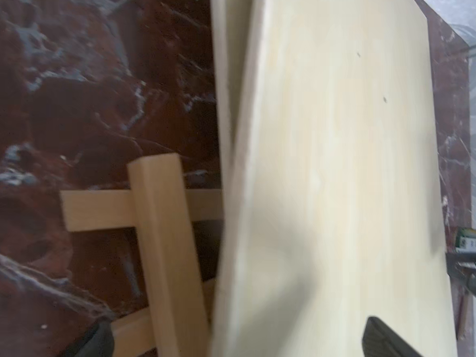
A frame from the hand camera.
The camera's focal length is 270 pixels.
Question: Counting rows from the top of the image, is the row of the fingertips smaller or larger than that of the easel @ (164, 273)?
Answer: Larger.

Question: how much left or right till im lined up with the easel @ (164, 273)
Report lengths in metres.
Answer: Left 0.037 metres.

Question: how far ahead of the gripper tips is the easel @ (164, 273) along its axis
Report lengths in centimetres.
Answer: 3.8 centimetres.

